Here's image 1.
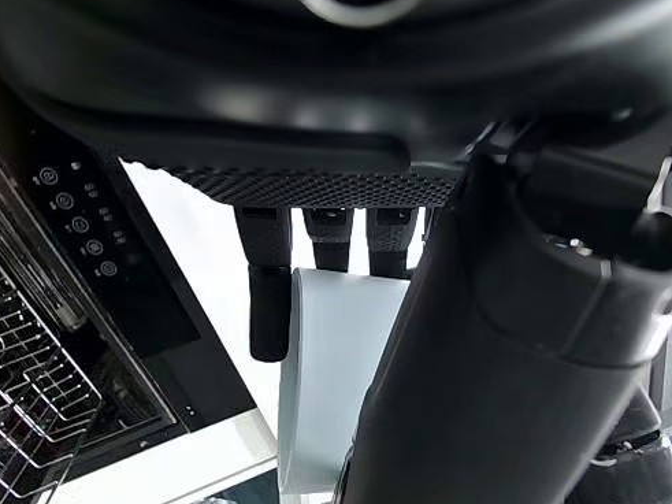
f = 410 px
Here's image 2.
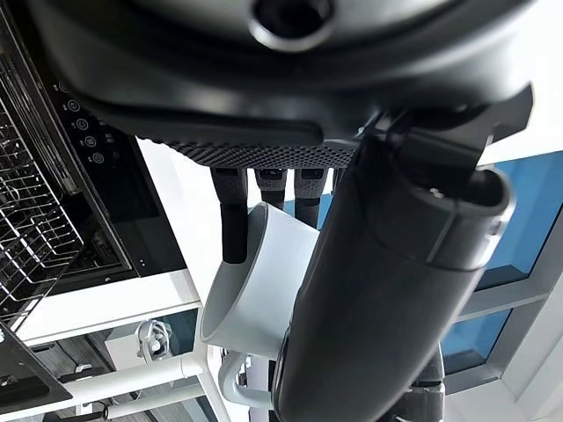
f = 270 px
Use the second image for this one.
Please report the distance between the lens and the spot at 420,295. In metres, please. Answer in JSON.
{"answer_m": 0.069}
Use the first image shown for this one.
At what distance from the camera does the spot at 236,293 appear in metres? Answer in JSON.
{"answer_m": 0.484}
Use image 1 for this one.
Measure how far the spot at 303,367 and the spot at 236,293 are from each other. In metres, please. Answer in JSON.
{"answer_m": 0.354}
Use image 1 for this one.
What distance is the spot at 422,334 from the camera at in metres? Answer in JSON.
{"answer_m": 0.075}
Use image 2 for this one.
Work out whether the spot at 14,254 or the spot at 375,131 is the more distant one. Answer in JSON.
{"answer": "spot at 14,254"}
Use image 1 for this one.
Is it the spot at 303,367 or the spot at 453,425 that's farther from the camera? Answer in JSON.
{"answer": "spot at 303,367"}
